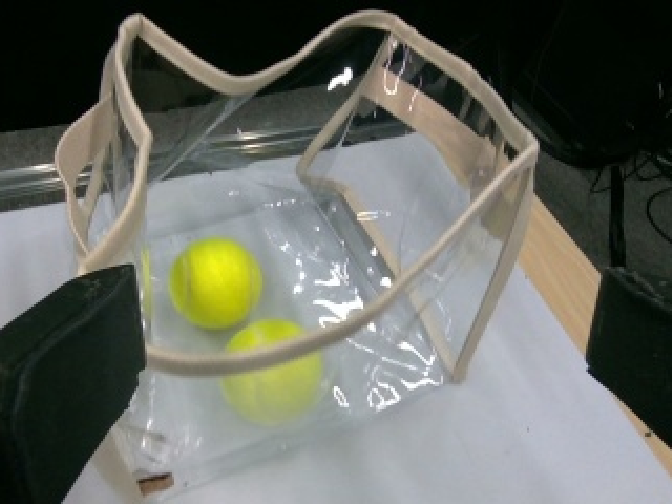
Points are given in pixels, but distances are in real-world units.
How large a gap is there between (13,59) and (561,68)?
59.05 inches

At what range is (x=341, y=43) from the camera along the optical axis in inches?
12.84

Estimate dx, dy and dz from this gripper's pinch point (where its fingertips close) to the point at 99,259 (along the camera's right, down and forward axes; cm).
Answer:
(-7.8, -0.4, 2.4)

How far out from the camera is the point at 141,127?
0.619 ft

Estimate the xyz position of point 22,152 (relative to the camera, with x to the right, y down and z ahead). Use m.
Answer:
(-0.847, -0.269, 1.201)

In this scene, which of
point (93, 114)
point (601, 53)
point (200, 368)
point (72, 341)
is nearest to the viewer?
point (72, 341)

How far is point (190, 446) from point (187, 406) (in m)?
0.03

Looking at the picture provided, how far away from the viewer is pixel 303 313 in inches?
14.69

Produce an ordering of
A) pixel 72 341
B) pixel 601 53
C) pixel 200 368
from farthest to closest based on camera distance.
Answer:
pixel 601 53, pixel 200 368, pixel 72 341

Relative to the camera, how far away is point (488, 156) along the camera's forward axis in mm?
282

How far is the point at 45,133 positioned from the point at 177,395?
1.24 meters

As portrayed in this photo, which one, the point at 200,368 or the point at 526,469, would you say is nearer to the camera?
the point at 200,368

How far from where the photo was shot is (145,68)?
263mm

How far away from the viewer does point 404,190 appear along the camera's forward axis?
0.46m

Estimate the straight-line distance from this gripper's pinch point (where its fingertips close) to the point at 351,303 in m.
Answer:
0.28

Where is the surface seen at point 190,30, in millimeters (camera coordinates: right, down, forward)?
(-344, -522, 1061)

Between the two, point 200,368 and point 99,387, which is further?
point 200,368

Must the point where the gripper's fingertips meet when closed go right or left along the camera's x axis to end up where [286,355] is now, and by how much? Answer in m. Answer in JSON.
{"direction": "left", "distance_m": 0.020}

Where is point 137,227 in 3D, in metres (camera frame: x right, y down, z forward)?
(-0.070, -0.009, 0.159)

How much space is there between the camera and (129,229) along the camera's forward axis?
6.07 inches

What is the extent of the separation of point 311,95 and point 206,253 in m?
0.16

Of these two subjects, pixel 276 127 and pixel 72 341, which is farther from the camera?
pixel 276 127

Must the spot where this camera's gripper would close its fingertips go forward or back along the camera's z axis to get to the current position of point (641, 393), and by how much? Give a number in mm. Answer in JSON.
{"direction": "back", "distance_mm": 34}

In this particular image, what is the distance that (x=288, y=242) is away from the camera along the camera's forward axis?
410mm

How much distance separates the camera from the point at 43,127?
115.3cm

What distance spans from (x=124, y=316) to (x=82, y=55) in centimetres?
118.4

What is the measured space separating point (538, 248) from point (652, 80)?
1148mm
